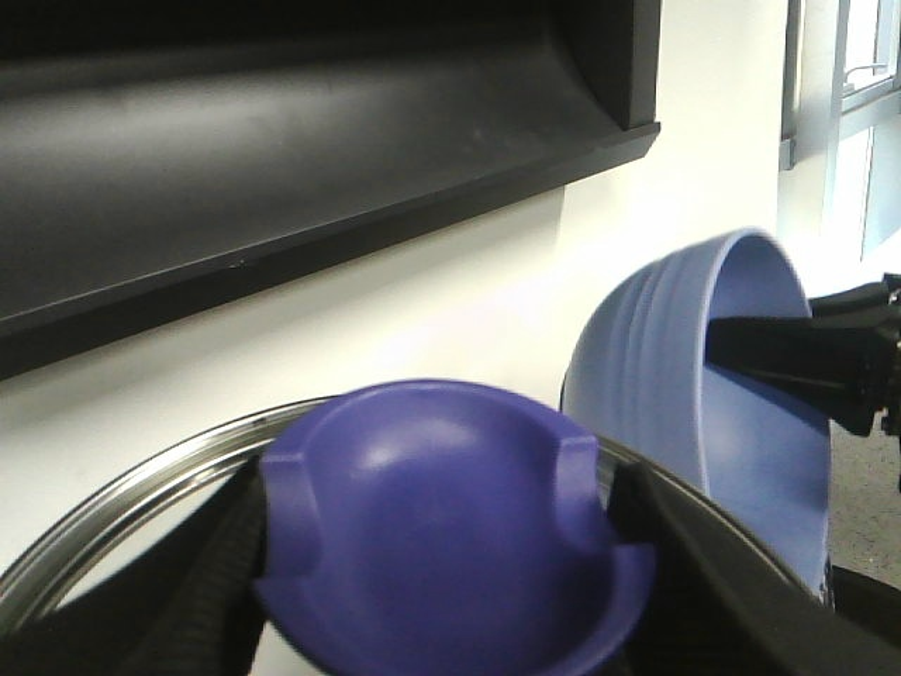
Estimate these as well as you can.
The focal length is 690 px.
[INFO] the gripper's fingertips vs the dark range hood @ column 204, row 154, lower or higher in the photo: lower
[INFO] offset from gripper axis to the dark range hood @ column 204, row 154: left by 98 mm and up by 31 mm
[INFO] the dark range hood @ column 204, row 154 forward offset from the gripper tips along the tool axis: 194 mm
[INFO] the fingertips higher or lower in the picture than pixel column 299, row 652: higher
